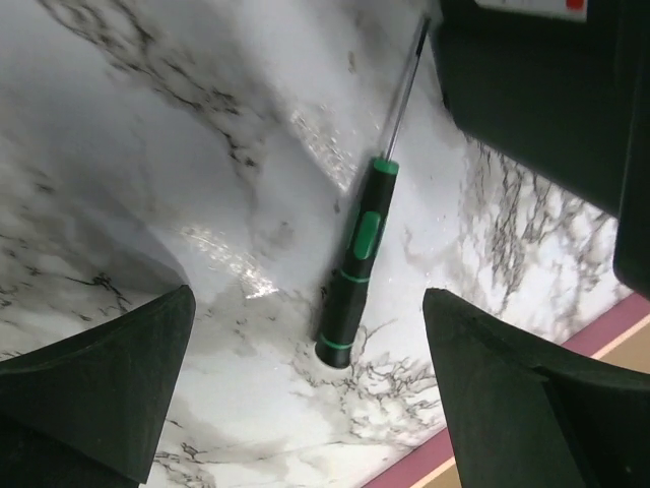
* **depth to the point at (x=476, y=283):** 22.9 cm
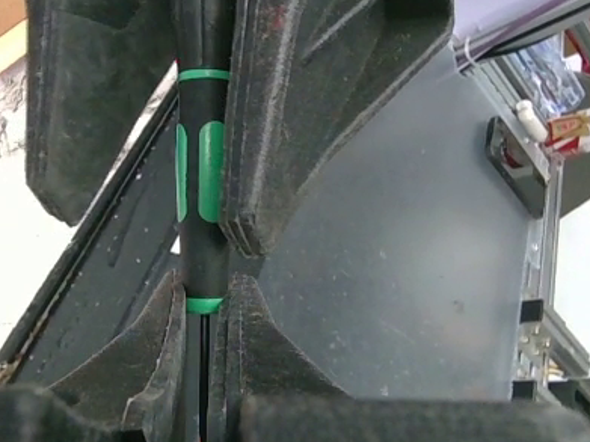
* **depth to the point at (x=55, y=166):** 12.2 cm
